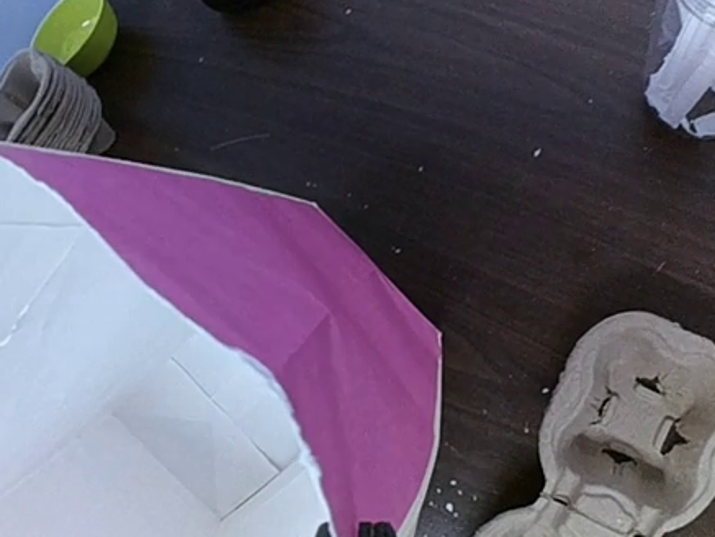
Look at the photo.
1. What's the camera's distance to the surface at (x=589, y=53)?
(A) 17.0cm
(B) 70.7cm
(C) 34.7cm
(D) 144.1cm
(C)
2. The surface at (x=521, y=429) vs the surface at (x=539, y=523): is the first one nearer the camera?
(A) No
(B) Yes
(A)
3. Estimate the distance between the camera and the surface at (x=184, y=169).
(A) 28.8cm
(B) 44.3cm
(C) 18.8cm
(B)
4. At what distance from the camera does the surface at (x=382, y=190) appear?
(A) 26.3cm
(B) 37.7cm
(B)
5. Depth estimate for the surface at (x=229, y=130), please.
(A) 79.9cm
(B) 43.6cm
(B)
